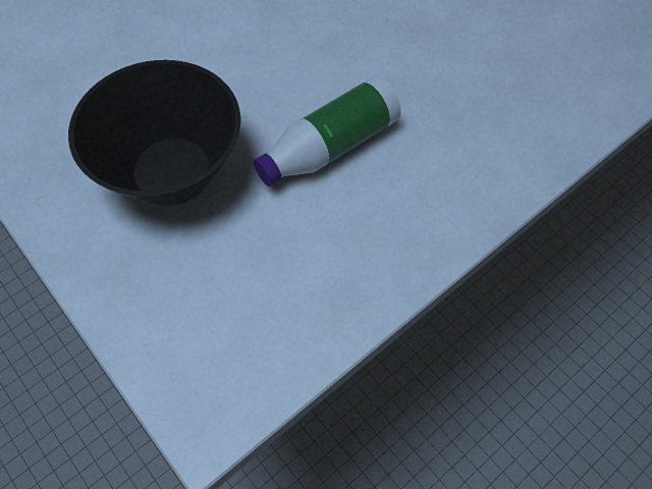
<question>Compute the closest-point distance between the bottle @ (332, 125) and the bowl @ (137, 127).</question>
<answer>Approx. 2.7 cm.</answer>
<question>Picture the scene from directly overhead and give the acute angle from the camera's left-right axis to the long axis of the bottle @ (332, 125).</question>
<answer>Approx. 37 degrees.</answer>
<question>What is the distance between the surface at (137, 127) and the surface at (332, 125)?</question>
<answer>Approx. 19.7 cm.</answer>
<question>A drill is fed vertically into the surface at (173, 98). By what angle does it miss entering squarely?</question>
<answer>Approx. 64 degrees.</answer>
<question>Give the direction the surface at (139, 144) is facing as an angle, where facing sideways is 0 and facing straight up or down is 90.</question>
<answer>Approx. 28 degrees.</answer>
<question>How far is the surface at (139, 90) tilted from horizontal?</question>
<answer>Approx. 64 degrees.</answer>
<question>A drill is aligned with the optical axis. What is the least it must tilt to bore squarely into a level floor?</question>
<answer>Approx. 28 degrees.</answer>
